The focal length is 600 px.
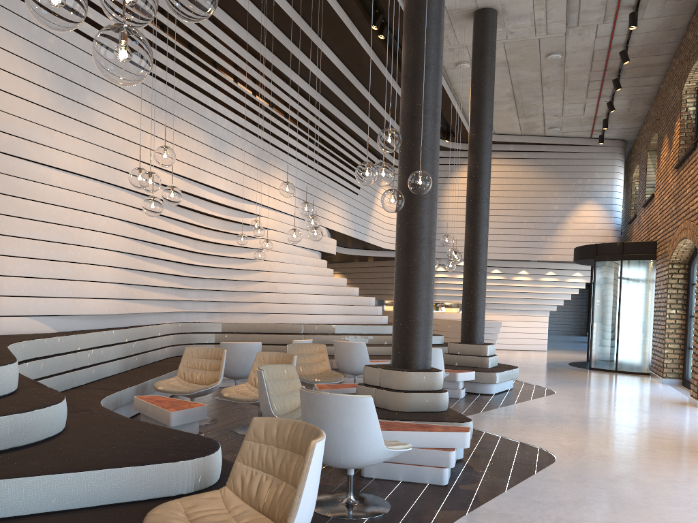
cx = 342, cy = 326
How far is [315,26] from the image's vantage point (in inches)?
383

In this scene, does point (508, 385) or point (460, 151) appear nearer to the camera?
point (508, 385)

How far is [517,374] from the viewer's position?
957cm

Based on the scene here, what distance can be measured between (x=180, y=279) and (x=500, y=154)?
453 inches

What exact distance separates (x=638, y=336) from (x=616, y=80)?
524 centimetres

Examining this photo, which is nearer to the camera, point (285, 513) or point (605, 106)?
point (285, 513)

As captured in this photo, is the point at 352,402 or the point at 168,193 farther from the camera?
the point at 168,193

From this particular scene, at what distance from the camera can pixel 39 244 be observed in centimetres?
570

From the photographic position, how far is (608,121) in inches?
583

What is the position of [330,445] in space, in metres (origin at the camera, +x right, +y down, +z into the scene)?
(-0.07, 0.71, 3.58)

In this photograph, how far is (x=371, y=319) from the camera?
11.5 metres

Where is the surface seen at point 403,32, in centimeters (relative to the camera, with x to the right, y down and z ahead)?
(57, -270, 551)

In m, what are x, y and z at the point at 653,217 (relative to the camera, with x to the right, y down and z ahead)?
(6.73, -2.35, 12.98)

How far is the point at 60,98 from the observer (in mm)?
5867

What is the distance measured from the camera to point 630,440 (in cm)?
607

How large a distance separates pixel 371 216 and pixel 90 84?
10.1 meters

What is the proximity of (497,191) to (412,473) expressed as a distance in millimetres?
14361

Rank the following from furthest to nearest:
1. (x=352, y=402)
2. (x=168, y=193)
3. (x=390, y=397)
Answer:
1. (x=390, y=397)
2. (x=168, y=193)
3. (x=352, y=402)

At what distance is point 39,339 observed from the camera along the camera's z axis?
5164mm

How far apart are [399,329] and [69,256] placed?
3.40m

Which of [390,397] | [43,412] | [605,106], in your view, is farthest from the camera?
[605,106]

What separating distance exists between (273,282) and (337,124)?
482 centimetres

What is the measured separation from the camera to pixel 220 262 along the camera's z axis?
957 centimetres
